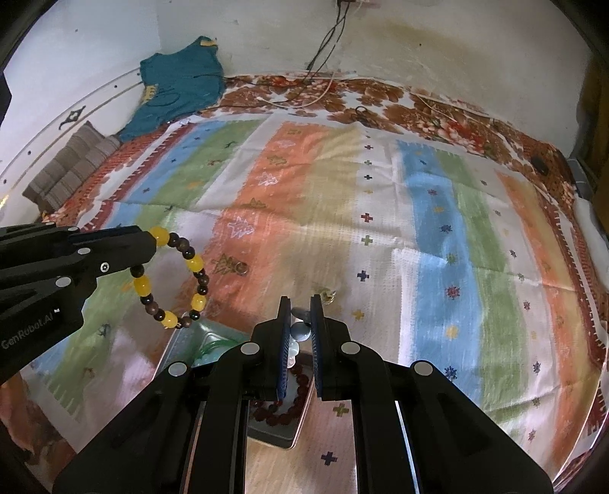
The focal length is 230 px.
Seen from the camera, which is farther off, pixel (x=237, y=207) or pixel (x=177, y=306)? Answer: pixel (x=237, y=207)
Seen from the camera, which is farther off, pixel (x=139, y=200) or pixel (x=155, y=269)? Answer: pixel (x=139, y=200)
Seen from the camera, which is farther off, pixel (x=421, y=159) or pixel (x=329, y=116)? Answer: pixel (x=329, y=116)
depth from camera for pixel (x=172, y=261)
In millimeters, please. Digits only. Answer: 312
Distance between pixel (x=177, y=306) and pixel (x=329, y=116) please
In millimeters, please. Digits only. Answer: 633
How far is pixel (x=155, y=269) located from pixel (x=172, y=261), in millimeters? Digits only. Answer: 32
